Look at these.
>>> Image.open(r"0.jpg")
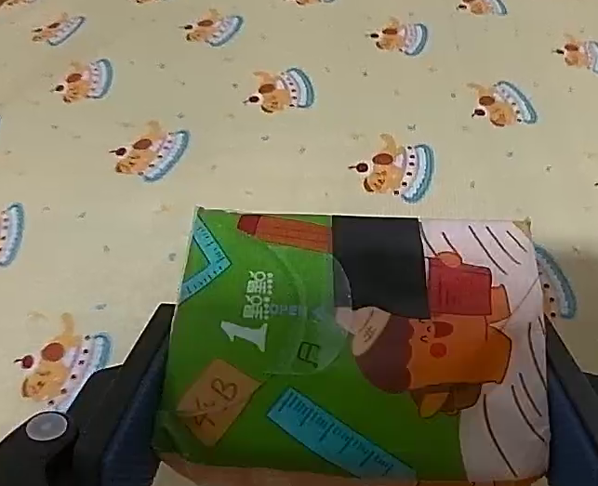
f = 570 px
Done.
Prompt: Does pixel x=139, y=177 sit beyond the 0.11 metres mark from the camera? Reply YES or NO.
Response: YES

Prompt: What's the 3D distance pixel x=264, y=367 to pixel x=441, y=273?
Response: 0.04 metres

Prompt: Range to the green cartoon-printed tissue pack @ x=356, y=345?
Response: 0.10 metres

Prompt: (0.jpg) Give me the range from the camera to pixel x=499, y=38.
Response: 0.32 metres

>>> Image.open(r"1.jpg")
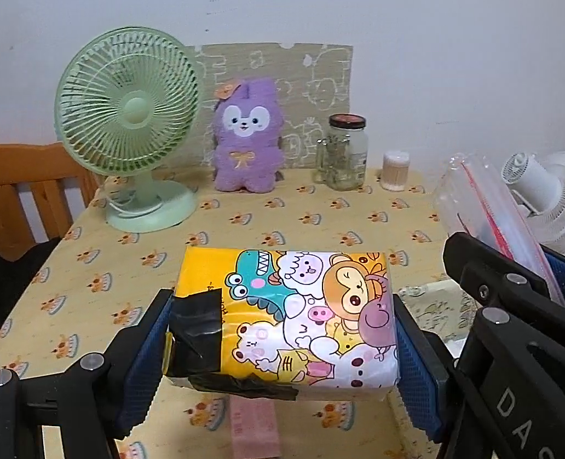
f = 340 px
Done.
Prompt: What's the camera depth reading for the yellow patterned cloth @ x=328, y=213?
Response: 0.59 metres

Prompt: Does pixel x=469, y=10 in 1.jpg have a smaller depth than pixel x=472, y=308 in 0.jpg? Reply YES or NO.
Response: NO

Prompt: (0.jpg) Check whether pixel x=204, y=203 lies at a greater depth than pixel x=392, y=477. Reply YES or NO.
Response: YES

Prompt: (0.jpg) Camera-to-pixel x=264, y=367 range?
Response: 0.10 metres

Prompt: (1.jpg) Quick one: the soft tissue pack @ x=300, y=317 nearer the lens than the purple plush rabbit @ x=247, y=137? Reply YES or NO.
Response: YES

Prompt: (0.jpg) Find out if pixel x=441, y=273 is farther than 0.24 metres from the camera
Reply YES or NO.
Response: NO

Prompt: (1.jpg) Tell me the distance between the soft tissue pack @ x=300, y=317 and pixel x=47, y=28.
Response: 0.82 metres

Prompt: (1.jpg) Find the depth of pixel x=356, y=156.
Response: 0.63 metres

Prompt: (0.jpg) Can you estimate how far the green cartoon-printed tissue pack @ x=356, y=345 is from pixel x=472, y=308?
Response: 0.02 metres

